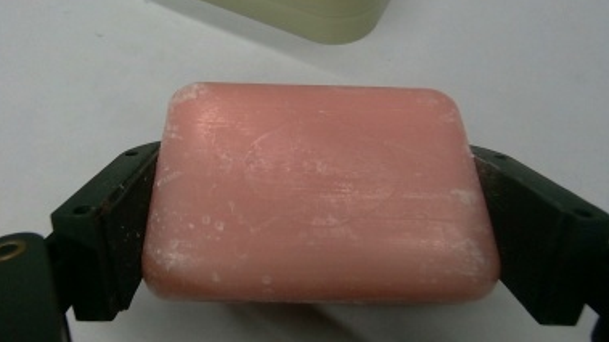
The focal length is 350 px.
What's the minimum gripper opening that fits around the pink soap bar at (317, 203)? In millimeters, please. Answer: about 48 mm
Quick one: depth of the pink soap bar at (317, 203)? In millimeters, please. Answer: about 71 mm
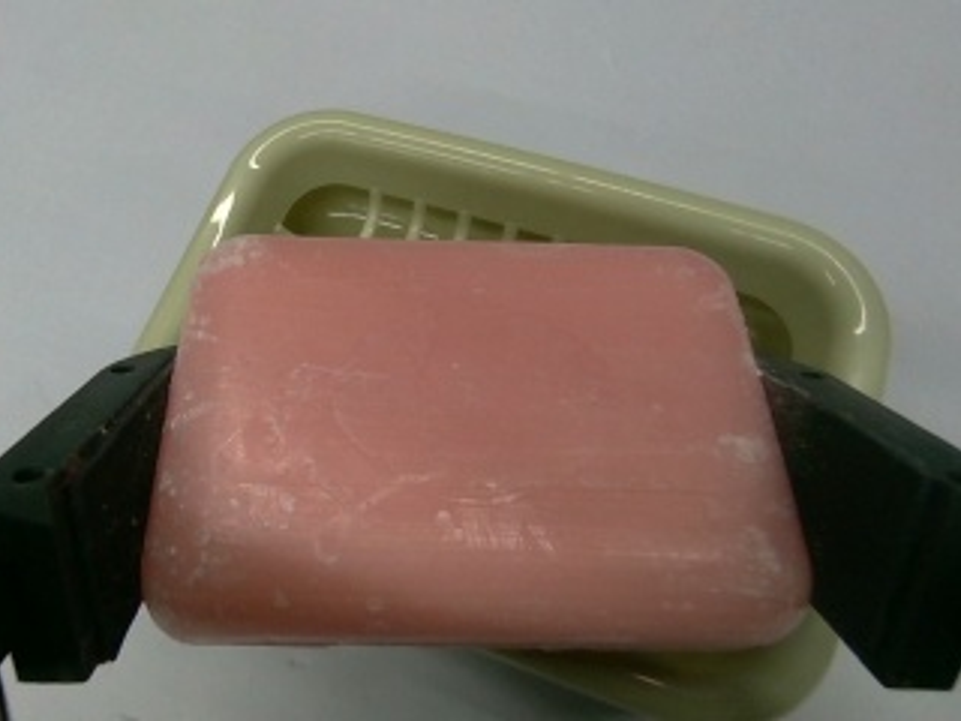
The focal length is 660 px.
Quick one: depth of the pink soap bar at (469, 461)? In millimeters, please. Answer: about 72 mm
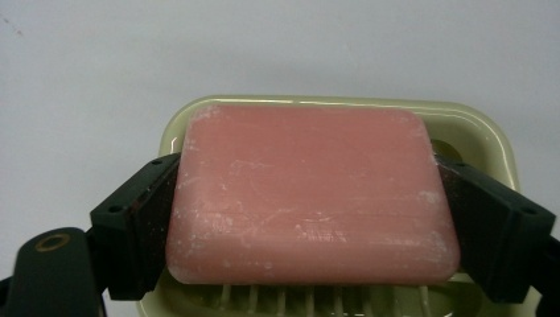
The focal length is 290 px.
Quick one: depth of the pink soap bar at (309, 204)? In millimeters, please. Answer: about 71 mm
